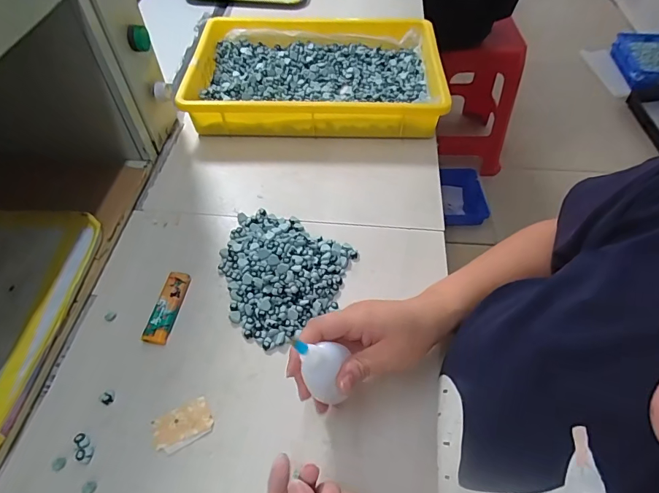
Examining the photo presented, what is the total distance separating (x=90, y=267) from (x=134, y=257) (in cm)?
4.6

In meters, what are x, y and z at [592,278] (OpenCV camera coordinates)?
(0.171, 0.021, 0.263)

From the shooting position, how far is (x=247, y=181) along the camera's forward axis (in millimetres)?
540

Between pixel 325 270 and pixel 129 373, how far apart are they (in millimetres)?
213

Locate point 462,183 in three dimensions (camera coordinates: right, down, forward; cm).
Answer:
(52.3, -24.9, 160.0)

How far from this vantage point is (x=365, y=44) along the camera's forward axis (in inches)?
27.37

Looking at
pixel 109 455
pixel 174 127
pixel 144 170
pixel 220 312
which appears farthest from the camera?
pixel 174 127

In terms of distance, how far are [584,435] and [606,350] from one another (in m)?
0.05

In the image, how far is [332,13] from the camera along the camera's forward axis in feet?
3.49

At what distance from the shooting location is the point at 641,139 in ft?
5.93

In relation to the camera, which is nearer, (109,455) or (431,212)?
(109,455)

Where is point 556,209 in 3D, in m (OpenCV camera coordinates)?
(0.987, -0.161, 1.763)

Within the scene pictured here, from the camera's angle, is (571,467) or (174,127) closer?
(571,467)

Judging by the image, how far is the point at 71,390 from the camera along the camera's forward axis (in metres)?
0.38

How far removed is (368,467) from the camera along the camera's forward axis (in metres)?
0.34

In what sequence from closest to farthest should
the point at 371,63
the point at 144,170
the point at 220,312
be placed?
the point at 220,312 → the point at 144,170 → the point at 371,63

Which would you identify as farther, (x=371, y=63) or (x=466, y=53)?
(x=466, y=53)

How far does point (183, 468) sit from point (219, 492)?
37mm

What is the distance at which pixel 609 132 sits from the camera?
1.78 meters

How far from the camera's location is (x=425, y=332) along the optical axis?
332mm

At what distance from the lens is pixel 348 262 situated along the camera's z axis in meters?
0.46

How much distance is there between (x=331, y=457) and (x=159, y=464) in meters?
0.14

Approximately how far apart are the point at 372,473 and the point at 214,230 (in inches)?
12.36
